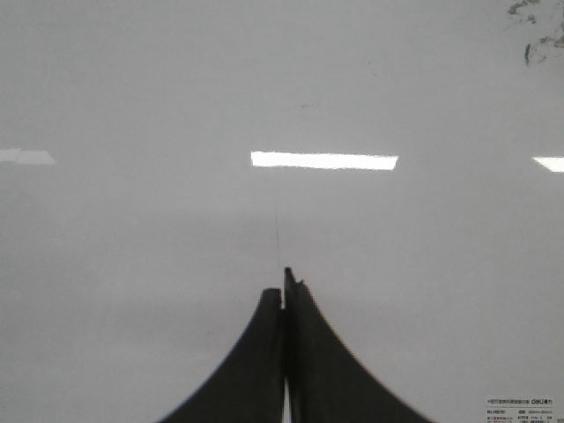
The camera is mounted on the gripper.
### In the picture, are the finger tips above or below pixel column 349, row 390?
The finger tips appear above pixel column 349, row 390 in the picture.

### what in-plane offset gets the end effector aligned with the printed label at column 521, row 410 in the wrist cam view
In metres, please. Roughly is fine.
About 0.14 m to the right and 0.14 m down.

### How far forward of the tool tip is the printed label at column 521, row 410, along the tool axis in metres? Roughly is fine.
Roughly 0.11 m.

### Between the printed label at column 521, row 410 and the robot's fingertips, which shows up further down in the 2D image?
The printed label at column 521, row 410 is further down in the 2D image.

